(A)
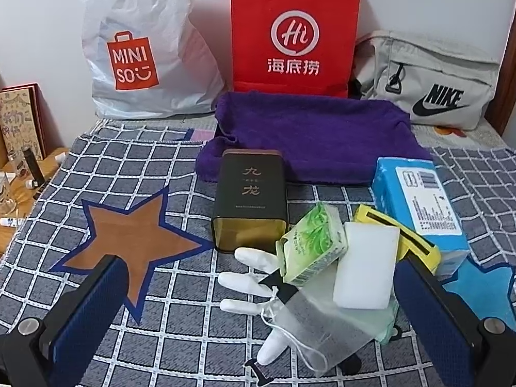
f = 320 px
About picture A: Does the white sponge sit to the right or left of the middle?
Right.

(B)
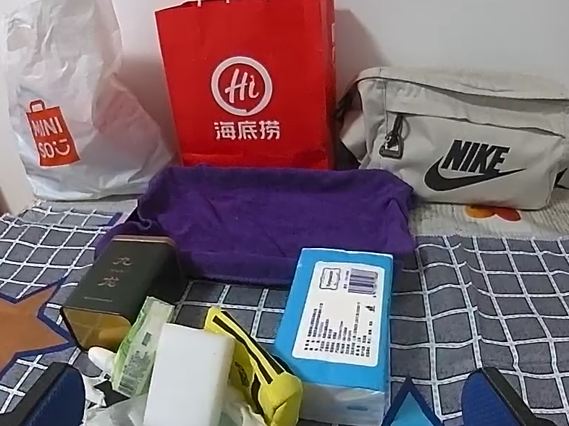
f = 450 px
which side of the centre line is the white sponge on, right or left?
Left.

